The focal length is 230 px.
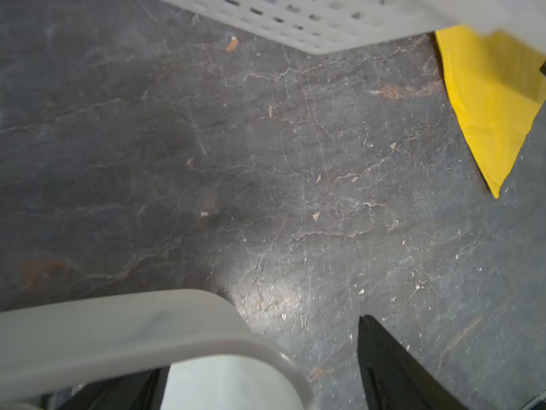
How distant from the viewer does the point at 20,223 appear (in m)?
0.09

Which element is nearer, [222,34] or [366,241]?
[222,34]

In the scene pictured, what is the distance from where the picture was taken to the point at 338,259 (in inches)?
6.85

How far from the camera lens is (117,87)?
0.10 meters

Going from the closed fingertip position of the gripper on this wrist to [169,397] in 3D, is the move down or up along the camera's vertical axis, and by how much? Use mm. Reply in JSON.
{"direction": "down", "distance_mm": 50}

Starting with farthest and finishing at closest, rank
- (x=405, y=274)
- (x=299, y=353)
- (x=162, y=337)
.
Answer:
(x=405, y=274) > (x=299, y=353) > (x=162, y=337)

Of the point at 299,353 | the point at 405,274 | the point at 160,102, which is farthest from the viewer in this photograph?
the point at 405,274

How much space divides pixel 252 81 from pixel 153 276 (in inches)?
4.52

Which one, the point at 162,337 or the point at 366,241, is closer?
the point at 162,337

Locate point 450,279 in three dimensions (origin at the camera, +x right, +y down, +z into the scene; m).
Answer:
(0.180, 0.071, 0.243)

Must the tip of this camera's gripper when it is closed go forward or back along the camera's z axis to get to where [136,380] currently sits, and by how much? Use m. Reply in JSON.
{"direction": "back", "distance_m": 0.026}

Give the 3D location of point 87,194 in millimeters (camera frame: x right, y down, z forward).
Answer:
(-86, -5, 102)

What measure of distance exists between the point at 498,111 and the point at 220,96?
30.2cm

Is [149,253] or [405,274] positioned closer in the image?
[149,253]

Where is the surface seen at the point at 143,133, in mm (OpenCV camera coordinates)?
(-64, -33, 110)

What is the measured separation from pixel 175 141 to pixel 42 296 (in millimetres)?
88

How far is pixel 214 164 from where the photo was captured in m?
0.13

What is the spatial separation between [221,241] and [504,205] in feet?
1.11

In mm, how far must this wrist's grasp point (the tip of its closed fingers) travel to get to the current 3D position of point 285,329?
72

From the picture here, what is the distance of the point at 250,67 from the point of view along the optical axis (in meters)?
0.13

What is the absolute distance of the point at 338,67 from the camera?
157mm

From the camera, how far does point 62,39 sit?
0.09m

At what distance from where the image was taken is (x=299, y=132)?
0.15 m

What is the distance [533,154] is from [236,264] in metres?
0.40

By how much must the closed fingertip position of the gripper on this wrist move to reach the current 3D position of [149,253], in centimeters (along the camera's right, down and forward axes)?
(-5.9, -2.5, 2.1)

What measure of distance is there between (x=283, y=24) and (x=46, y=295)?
159mm

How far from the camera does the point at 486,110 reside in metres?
0.24
